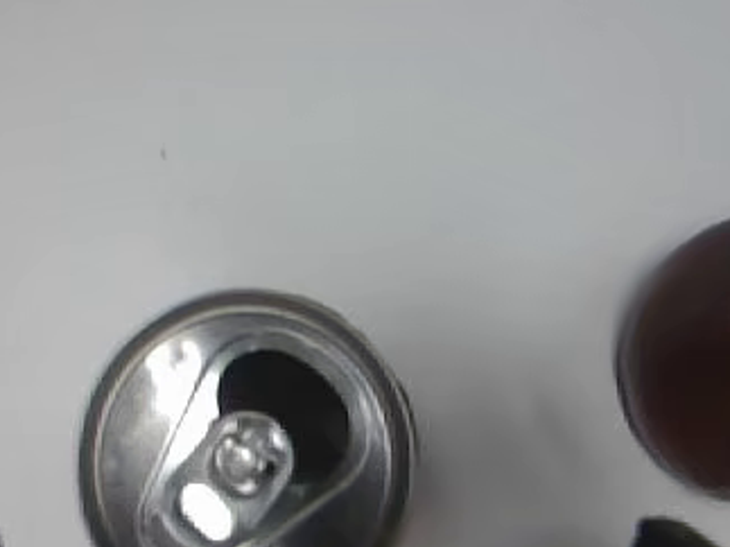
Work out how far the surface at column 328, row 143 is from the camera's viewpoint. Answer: Estimated at 31.8 cm.
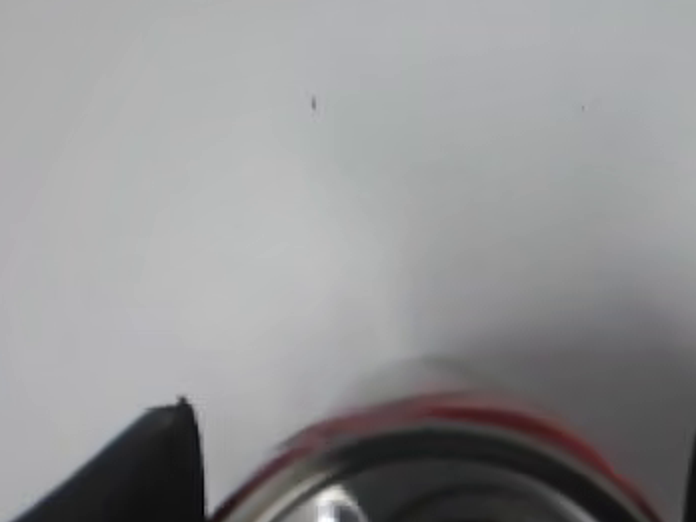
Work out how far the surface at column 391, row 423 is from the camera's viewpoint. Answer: Estimated at 9.1 cm.
